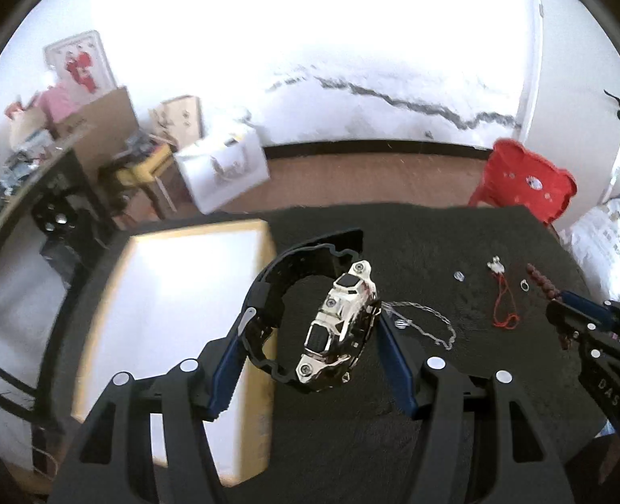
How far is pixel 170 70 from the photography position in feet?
3.420

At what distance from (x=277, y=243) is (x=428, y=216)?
0.993 feet

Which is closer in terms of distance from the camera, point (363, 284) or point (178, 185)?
point (363, 284)

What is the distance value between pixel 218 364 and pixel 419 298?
33.1 centimetres

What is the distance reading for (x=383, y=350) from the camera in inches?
3.83

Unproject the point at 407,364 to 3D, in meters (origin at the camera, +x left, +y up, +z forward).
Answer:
(-0.034, -0.039, 0.075)

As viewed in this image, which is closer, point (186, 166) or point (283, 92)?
point (186, 166)

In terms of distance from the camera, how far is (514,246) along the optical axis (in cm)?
37.8

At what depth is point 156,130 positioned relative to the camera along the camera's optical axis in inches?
48.63

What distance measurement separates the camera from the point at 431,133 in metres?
1.376

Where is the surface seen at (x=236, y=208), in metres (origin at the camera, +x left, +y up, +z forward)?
(0.391, 0.235, 1.266)

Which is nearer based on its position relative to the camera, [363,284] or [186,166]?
[363,284]

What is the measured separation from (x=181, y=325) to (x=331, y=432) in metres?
0.271

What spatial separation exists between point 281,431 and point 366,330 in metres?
0.238

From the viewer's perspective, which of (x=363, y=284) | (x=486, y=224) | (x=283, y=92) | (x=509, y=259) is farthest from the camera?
(x=283, y=92)

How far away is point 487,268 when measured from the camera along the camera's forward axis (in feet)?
1.162

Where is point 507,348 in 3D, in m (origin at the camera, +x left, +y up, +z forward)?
(-0.296, -0.143, 0.259)

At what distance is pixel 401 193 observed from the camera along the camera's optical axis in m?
1.243

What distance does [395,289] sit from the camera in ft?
1.164

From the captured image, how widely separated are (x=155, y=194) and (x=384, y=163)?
1381mm

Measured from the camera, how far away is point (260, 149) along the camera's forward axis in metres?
1.249

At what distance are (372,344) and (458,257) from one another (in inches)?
8.83

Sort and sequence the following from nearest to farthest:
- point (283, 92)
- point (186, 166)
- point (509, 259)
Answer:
point (509, 259)
point (186, 166)
point (283, 92)
